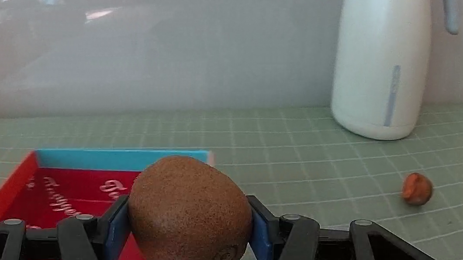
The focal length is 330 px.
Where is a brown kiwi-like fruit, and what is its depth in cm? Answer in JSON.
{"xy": [189, 213], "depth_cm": 10.9}
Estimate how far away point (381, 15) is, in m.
0.303
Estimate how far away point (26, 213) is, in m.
0.253
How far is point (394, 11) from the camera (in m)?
0.294
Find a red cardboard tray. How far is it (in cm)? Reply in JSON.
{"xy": [53, 185], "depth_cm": 29.1}
